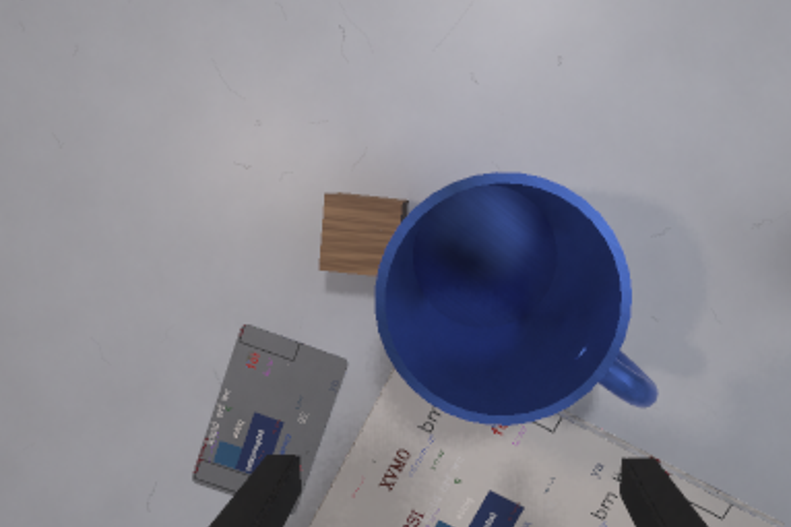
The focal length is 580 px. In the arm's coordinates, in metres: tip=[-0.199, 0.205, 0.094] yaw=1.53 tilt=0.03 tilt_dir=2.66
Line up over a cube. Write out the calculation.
Cube: pixel (358, 232)
Spot straight below the gripper: (458, 327)
Gap right in the image ≈ -0.042 m
Gap up in the image ≈ 0.048 m
Image right, in the arm's axes = (cos(yaw), sin(yaw)) = (cos(1.53), sin(1.53)) = (0.041, 0.999)
Image up, in the arm's axes = (-sin(yaw), cos(yaw)) = (-0.999, 0.041)
Move = gap right × image right + gap up × image up = -0.042 × (0.041, 0.999) + 0.048 × (-0.999, 0.041) = (-0.050, -0.040) m
New position = tip + move = (-0.199, 0.205) + (-0.050, -0.040) = (-0.249, 0.165) m
Length of the move = √((-0.050)² + (-0.040)²) = 0.064 m
Lined up to begin with (within 0.02 m)? 0.064 ≥ 0.02, so no
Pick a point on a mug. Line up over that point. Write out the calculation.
Mug: pixel (507, 302)
Spot straight below the gripper: (458, 327)
Gap right in the image ≈ 0.023 m
Gap up in the image ≈ 0.013 m
Image right, in the arm's axes = (cos(yaw), sin(yaw)) = (cos(1.53), sin(1.53)) = (0.041, 0.999)
Image up, in the arm's axes = (-sin(yaw), cos(yaw)) = (-0.999, 0.041)
Move = gap right × image right + gap up × image up = 0.023 × (0.041, 0.999) + 0.013 × (-0.999, 0.041) = (-0.012, 0.024) m
New position = tip + move = (-0.199, 0.205) + (-0.012, 0.024) = (-0.211, 0.229) m
Length of the move = √((-0.012)² + 0.024²) = 0.027 m
Lined up to begin with (within 0.02 m)? 0.027 ≥ 0.02, so no
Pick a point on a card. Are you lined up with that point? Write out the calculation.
Card: pixel (267, 408)
Spot straight below the gripper: (458, 327)
Gap right in the image ≈ -0.092 m
Gap up in the image ≈ -0.041 m
Image right, in the arm's axes = (cos(yaw), sin(yaw)) = (cos(1.53), sin(1.53)) = (0.041, 0.999)
Image up, in the arm's axes = (-sin(yaw), cos(yaw)) = (-0.999, 0.041)
Move = gap right × image right + gap up × image up = -0.092 × (0.041, 0.999) + (-0.041) × (-0.999, 0.041) = (0.037, -0.094) m
New position = tip + move = (-0.199, 0.205) + (0.037, -0.094) = (-0.162, 0.111) m
Length of the move = √(0.037² + (-0.094)²) = 0.101 m
Lined up (within 0.02 m)? 0.101 ≥ 0.02, so no
